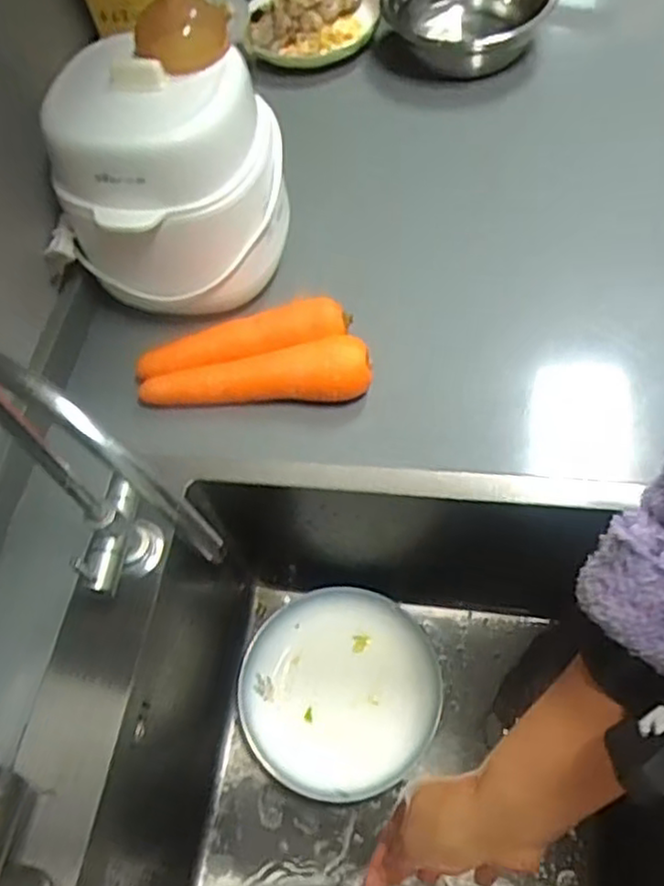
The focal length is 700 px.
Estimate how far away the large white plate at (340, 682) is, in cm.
67.1
